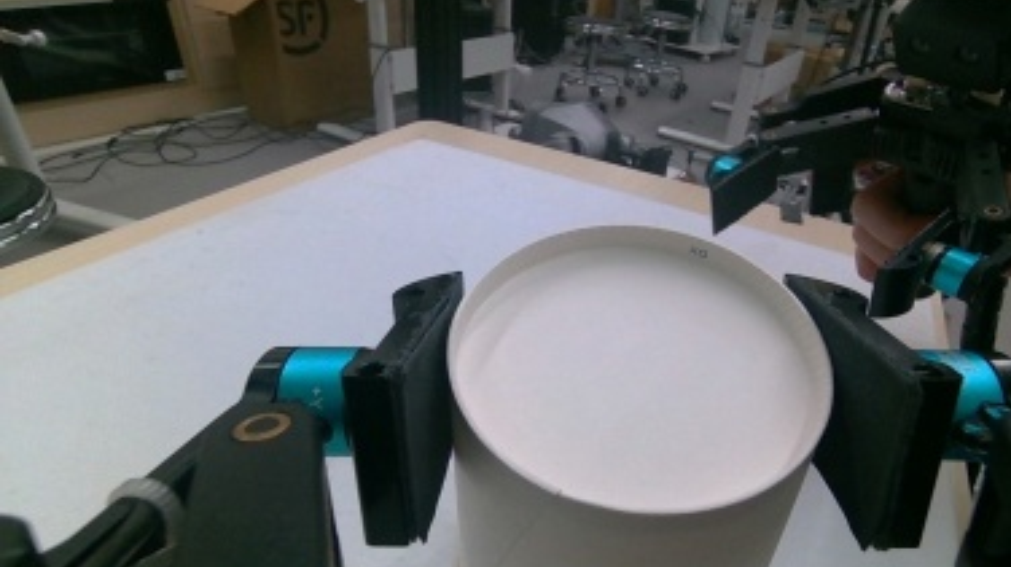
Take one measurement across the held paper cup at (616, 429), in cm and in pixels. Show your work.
Physical span ≈ 5.1 cm
Edge pixels: (455, 429), (821, 429)
Span in the image = 821 − 455 = 366 px
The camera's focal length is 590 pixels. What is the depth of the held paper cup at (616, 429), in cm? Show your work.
Distance = focal length × physical span / span in the image = 590 × 5.1 / 366 = 8.2 cm
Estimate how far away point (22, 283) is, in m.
0.344
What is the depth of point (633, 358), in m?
0.091
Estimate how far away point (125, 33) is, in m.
2.202
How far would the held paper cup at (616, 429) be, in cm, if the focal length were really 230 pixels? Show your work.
Distance = focal length × physical span / span in the image = 230 × 5.1 / 366 = 3.2 cm
